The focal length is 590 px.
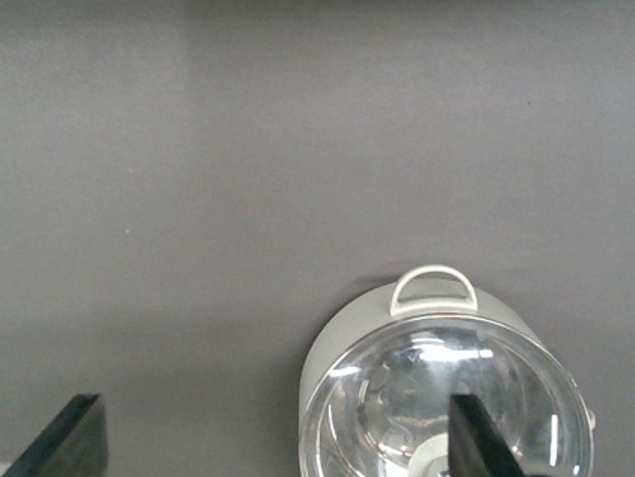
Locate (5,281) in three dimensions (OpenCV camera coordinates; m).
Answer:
(-0.327, 0.045, 0.603)

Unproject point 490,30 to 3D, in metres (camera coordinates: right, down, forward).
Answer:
(0.170, -0.204, 0.566)

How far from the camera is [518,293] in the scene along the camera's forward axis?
60.5 cm

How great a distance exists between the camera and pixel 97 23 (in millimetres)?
565

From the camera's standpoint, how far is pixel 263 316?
609 millimetres

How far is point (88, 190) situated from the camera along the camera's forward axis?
58.9 centimetres

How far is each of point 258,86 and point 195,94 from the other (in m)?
0.064

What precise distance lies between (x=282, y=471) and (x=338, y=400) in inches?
5.42

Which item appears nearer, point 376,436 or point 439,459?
point 439,459

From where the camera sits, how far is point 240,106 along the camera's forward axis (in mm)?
577

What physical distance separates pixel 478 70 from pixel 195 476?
20.34 inches

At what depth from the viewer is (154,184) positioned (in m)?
0.589

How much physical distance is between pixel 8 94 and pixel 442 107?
438mm

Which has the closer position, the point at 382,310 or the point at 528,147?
the point at 382,310

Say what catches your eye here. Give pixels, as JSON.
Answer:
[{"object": "stockpot", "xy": [439, 424]}]

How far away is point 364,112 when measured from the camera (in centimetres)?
57.8

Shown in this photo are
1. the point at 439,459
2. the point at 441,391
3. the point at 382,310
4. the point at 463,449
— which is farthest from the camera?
the point at 441,391

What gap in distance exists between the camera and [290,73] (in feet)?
1.877
